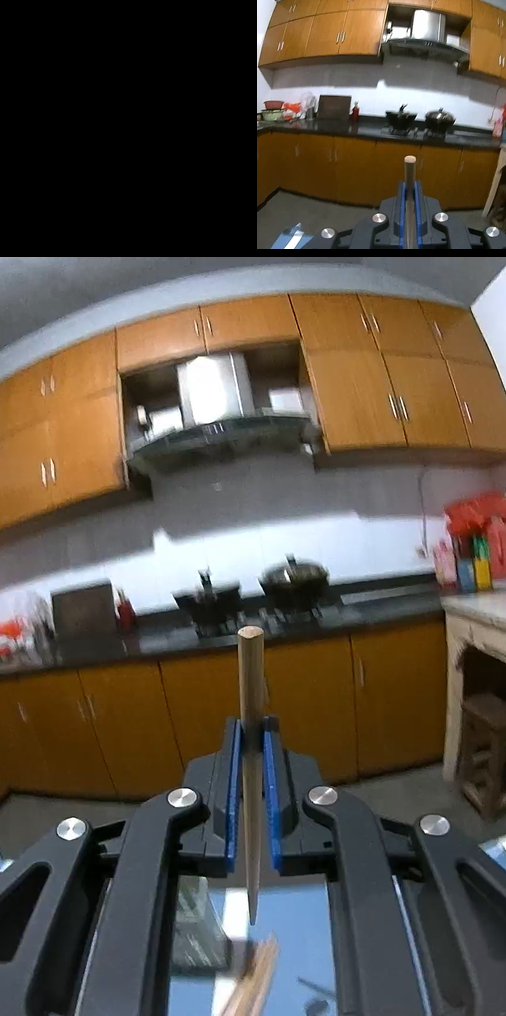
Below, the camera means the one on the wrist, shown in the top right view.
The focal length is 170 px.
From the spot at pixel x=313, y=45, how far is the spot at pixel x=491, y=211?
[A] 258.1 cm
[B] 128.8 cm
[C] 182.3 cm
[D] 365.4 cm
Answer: [A] 258.1 cm
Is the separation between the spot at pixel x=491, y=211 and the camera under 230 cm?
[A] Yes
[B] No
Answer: [A] Yes
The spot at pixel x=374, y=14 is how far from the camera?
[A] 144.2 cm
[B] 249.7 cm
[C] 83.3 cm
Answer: [A] 144.2 cm
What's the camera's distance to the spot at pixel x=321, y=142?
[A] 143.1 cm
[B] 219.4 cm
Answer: [A] 143.1 cm
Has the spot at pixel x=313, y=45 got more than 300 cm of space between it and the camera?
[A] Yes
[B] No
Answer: [B] No
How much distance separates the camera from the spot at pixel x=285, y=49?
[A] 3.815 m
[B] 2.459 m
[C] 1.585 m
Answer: [C] 1.585 m
